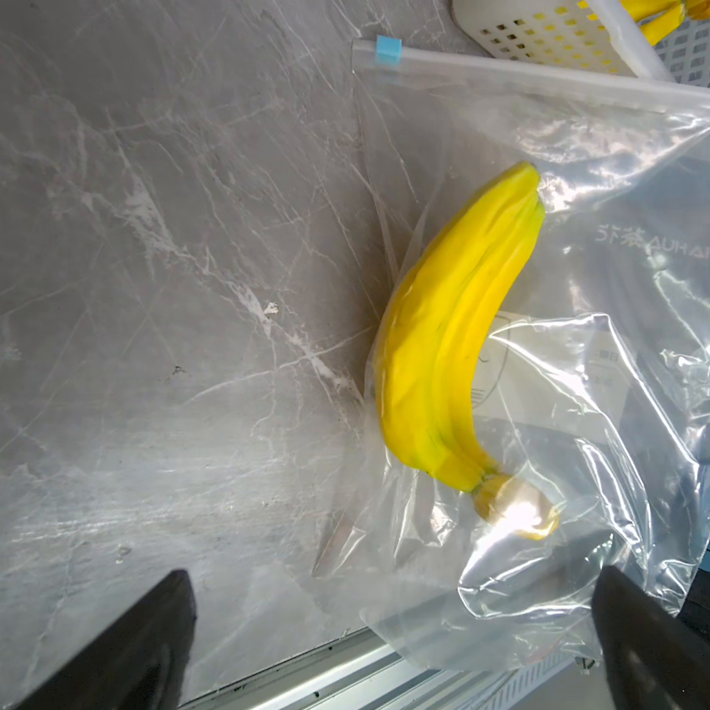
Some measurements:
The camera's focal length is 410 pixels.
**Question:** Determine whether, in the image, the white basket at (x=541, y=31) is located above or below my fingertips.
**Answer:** above

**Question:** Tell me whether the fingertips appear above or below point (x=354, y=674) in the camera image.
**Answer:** above

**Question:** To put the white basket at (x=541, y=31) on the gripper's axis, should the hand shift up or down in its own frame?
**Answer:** up

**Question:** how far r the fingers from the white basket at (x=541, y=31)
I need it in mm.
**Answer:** 281 mm

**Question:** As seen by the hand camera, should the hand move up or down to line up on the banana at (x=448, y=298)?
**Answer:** up

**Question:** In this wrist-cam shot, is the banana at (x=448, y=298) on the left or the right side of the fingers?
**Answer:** right

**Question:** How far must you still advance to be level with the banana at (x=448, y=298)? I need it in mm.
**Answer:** 131 mm

